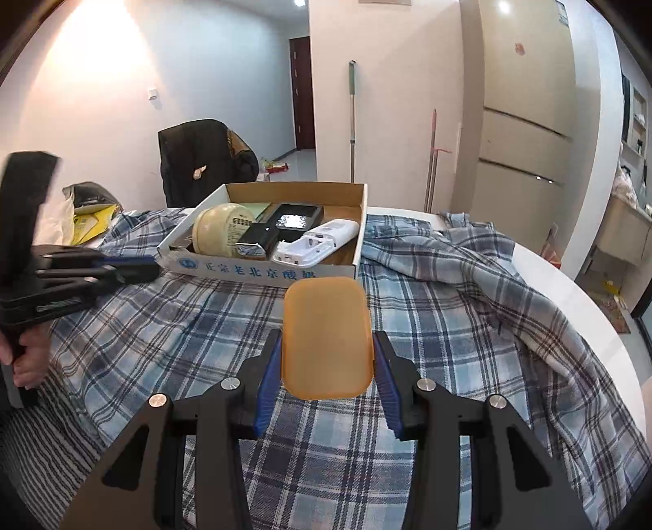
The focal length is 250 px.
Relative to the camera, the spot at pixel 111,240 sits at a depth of 33 cm.
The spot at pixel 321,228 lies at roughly 27 cm from the camera.
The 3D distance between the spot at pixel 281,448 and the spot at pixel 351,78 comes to 166 cm.
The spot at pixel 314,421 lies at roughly 15 cm from the camera.
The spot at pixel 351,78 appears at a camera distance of 117 cm.
